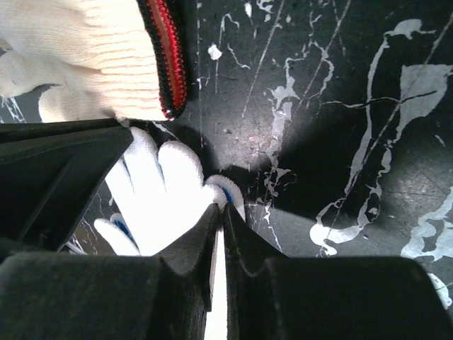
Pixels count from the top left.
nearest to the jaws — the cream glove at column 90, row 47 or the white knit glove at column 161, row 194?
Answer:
My pick is the white knit glove.
